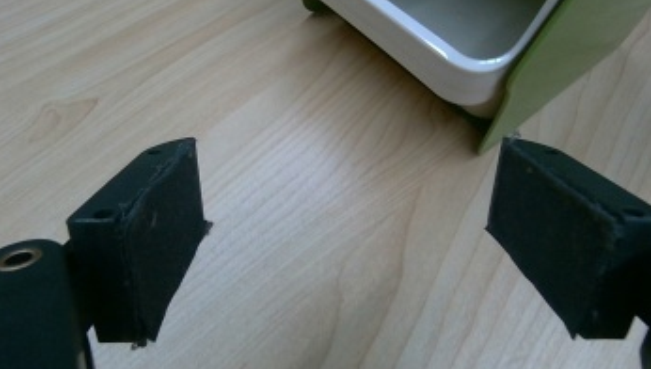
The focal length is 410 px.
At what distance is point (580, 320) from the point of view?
0.079 m

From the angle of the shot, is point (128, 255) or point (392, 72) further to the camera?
point (392, 72)

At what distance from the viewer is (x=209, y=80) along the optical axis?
0.225 meters

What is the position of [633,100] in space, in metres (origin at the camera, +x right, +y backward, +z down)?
(0.166, -0.220, -0.045)

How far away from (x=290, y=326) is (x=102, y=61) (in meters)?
0.187

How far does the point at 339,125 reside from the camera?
209 millimetres

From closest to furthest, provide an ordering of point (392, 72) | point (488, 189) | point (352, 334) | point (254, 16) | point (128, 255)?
point (128, 255)
point (352, 334)
point (488, 189)
point (392, 72)
point (254, 16)

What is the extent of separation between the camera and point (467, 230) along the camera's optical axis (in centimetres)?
18.0

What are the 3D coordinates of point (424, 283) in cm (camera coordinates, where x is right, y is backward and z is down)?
(4.0, -16.8, 4.0)

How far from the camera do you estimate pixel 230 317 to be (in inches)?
6.30

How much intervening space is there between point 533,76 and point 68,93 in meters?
0.232

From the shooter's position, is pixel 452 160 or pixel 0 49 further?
pixel 0 49

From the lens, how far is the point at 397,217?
183 mm

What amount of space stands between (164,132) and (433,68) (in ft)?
0.442

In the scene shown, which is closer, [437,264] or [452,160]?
[437,264]

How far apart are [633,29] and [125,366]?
30.6 centimetres

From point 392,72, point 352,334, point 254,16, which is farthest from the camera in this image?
point 254,16

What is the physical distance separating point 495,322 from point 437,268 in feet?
0.097

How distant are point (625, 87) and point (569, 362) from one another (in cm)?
15.8

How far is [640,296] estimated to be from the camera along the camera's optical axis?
0.239 ft

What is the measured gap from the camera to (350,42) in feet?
0.794

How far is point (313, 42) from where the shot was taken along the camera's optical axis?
0.242 metres

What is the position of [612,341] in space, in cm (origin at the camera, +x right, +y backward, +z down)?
(11.0, -15.8, 6.0)
